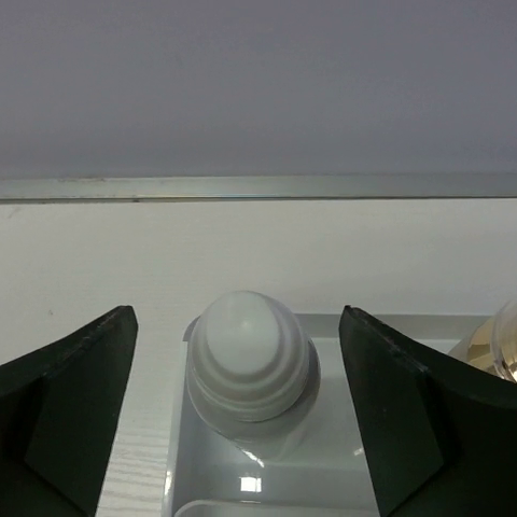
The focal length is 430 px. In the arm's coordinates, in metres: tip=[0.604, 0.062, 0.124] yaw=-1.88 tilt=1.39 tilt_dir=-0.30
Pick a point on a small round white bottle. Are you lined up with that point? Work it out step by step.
Small round white bottle: pixel (250, 350)
Where the gripper would land if it went straight down: (255, 391)
Offset right in the picture ≈ 0.008 m
Offset up in the picture ≈ -0.025 m (as if seen from straight overhead; perspective puts the point's pixel above the landing spot)
Picture right, in the arm's axes = (cos(yaw), sin(yaw)) = (cos(-1.88), sin(-1.88)) = (-0.304, -0.953)
Picture up, in the arm's axes = (-sin(yaw), cos(yaw)) = (0.953, -0.304)
Move = offset right × picture right + offset up × picture up = 0.008 × (-0.304, -0.953) + (-0.025) × (0.953, -0.304) = (-0.026, 0.000) m
Goal = tip + move = (0.604, 0.062) + (-0.026, 0.000) = (0.578, 0.062) m
Length of the move = √((-0.026)² + 0.000²) = 0.026 m
Lined up (within 0.02 m)? 0.026 ≥ 0.02, so no
